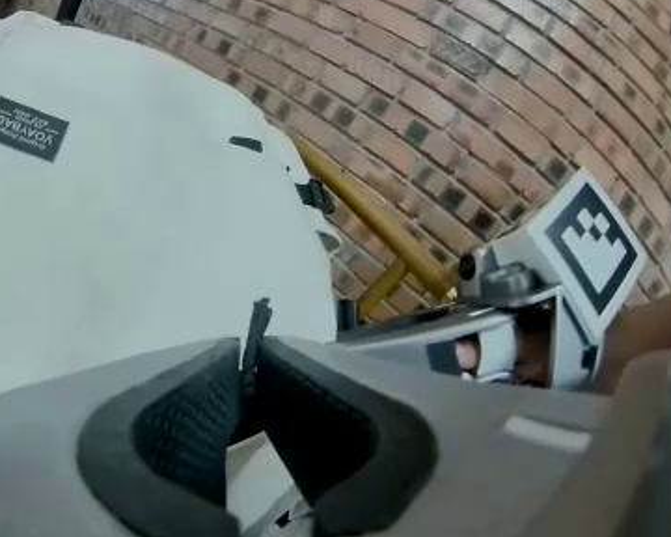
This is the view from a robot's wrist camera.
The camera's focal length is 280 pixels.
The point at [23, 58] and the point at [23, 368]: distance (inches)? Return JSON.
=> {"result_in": 8}
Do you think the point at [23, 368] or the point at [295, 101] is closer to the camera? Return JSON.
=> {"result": "point at [23, 368]"}
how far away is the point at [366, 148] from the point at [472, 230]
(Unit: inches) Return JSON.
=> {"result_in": 11}
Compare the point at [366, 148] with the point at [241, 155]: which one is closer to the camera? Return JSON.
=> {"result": "point at [241, 155]"}
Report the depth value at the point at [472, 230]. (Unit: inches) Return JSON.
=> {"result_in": 24}
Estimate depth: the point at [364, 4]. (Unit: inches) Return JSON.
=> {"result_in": 19}
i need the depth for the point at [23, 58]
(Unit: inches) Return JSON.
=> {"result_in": 3}
